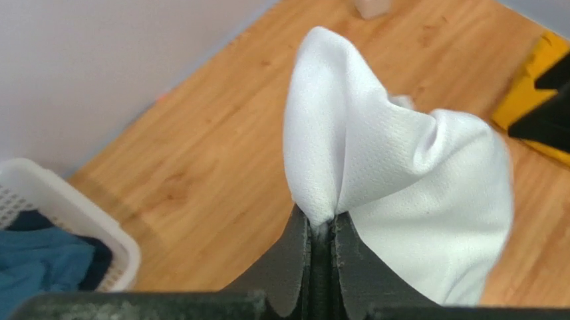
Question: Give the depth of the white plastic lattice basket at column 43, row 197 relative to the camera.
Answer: 0.632 m

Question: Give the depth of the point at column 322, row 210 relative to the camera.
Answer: 0.123 m

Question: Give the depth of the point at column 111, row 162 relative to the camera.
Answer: 0.727 m

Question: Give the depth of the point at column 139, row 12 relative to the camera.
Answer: 0.638 m

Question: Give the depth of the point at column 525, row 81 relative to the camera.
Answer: 0.665 m

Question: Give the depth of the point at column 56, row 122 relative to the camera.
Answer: 0.646 m

